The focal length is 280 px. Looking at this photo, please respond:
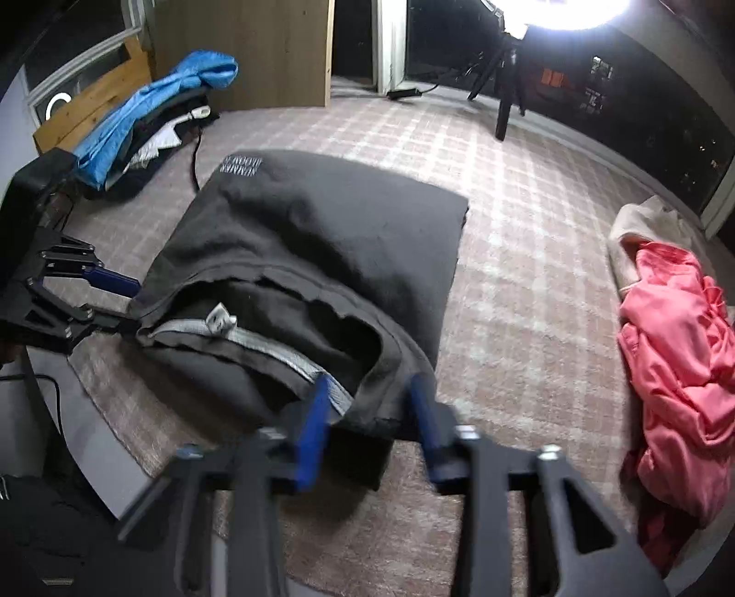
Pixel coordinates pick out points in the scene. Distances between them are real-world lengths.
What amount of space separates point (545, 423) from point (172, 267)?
11.48 inches

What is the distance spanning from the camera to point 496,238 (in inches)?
9.52

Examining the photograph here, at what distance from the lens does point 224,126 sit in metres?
0.434

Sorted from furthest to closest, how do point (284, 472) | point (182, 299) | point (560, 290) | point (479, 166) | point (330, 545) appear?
point (479, 166) → point (560, 290) → point (182, 299) → point (330, 545) → point (284, 472)

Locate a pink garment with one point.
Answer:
(675, 330)

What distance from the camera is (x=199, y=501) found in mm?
46

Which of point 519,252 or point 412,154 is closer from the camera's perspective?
point 519,252

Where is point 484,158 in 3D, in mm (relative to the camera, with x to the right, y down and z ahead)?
(162, -201, 327)

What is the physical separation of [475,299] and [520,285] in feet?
0.155

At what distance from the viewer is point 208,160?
347mm

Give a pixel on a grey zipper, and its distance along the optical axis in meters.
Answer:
(276, 344), 0.141 meters

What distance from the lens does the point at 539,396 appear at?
163mm

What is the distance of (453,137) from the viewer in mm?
360

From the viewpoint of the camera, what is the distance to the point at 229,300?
153 mm

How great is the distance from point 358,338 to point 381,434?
0.048 meters

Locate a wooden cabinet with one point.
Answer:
[243, 50]

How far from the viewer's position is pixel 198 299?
0.520ft

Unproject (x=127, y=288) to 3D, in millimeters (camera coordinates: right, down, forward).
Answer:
(-220, -15, 191)

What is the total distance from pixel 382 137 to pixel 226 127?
33.3 cm

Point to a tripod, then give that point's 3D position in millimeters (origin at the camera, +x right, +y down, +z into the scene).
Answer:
(505, 92), at (243, -371, 343)

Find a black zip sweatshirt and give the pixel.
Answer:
[321, 221]

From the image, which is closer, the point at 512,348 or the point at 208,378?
the point at 208,378
